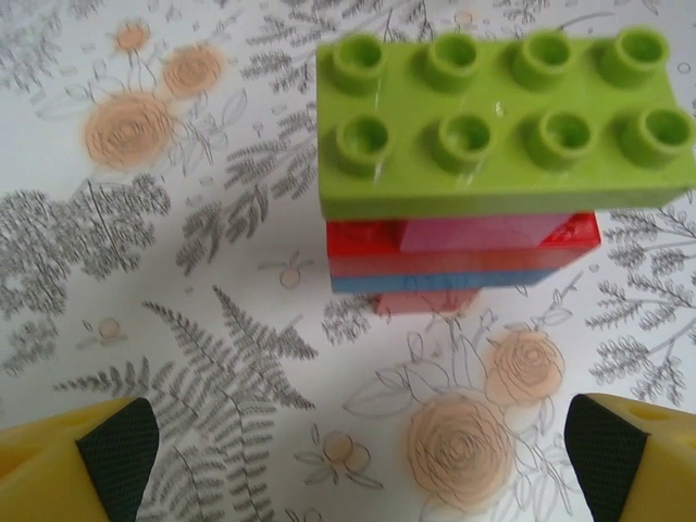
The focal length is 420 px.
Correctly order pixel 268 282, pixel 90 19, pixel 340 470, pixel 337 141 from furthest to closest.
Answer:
pixel 90 19
pixel 268 282
pixel 340 470
pixel 337 141

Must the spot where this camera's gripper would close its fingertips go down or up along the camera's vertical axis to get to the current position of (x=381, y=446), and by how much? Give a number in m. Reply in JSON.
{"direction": "down", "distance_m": 0.033}

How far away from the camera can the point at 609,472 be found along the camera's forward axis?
0.079 metres

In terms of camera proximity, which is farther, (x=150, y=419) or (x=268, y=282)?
(x=268, y=282)

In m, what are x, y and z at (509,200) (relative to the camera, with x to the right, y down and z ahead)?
(0.027, -0.010, 0.071)

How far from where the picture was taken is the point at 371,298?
6.55 inches

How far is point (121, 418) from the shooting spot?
0.082 metres

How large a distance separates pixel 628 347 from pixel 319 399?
0.123 metres

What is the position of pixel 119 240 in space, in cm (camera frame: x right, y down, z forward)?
(-9.8, -0.9, 17.7)

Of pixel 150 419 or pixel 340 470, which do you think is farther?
pixel 340 470

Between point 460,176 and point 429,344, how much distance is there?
10.7 centimetres

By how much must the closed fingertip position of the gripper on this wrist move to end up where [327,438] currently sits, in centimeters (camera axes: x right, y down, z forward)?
(-1.1, 3.0, 6.1)

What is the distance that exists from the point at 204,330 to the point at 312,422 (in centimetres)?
5.5

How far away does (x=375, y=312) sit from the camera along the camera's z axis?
0.169m

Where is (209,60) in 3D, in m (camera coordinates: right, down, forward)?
(-0.070, -0.098, 0.205)

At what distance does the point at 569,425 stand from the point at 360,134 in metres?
0.077

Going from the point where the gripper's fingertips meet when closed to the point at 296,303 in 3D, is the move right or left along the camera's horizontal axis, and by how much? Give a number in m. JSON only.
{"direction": "left", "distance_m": 0.024}

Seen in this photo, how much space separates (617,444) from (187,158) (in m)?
0.184

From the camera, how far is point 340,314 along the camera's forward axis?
16.8cm

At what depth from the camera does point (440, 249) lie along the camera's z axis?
96 mm

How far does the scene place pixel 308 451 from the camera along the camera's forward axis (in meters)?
0.153

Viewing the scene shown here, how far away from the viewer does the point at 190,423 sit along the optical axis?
6.11 inches

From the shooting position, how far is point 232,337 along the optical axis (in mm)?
165

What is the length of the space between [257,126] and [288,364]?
4.26 inches

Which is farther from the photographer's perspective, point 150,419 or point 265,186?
point 265,186

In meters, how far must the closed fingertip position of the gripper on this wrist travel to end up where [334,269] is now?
0.035

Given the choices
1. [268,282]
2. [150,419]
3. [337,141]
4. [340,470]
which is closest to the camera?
[337,141]
